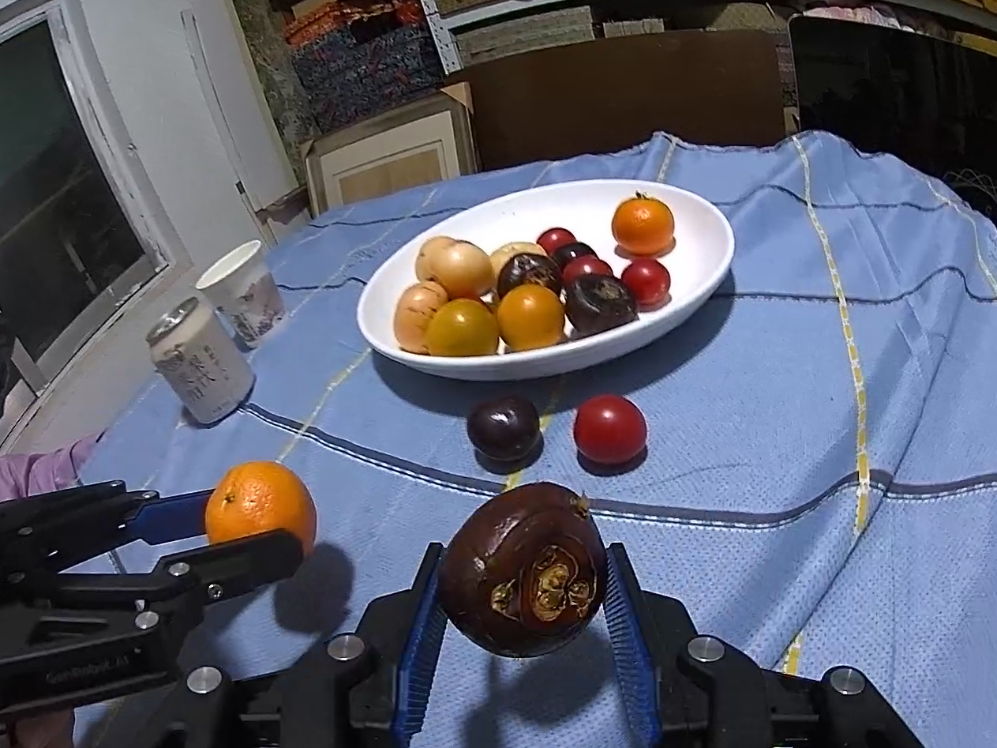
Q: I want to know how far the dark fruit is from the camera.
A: 10.1cm
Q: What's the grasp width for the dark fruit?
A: 4.0cm
